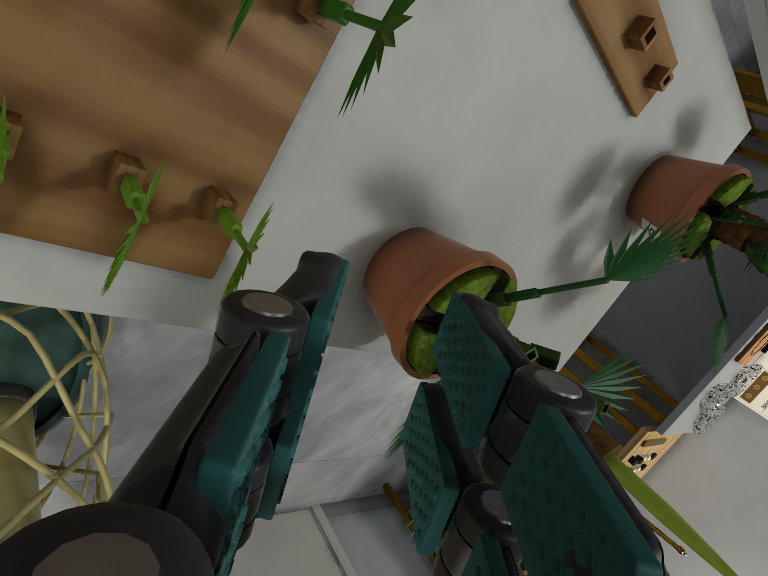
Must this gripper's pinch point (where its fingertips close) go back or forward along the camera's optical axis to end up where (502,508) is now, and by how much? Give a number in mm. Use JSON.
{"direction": "back", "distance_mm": 26}

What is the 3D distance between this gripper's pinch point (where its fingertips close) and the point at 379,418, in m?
2.13

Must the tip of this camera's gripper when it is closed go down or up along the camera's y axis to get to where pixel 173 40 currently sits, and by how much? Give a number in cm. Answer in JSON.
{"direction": "up", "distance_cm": 18.2}

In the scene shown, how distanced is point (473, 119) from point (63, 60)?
13.85 inches

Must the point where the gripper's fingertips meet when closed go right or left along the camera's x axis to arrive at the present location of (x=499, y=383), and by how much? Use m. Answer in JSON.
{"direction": "right", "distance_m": 0.025}

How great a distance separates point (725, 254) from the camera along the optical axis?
224.3 cm

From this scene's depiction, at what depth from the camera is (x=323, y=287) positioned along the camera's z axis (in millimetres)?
105

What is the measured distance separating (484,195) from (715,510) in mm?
2279

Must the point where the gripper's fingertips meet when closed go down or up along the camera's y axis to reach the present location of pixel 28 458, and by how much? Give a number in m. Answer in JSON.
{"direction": "down", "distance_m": 0.177}

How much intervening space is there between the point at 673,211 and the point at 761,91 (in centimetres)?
33.5

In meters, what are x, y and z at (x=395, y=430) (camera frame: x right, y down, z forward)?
(0.055, 0.686, 2.326)

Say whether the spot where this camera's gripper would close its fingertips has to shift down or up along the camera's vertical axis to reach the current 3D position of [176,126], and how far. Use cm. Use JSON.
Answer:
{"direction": "up", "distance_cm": 13.7}

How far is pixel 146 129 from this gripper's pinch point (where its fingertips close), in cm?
28.8

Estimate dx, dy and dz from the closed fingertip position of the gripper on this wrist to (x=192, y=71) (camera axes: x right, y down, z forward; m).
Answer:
(-0.126, -0.169, 0.196)

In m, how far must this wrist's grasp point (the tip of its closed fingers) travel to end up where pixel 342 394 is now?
1.85

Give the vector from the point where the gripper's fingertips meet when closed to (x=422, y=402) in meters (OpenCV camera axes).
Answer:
(0.013, 0.008, 0.012)

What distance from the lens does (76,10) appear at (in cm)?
27.4

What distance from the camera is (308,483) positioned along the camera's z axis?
85.21 inches

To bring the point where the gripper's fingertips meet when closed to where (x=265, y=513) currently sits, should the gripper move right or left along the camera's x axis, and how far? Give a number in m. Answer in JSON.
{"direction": "left", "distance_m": 0.024}

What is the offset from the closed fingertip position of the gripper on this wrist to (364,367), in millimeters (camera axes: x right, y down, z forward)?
(-75, 289, 1778)
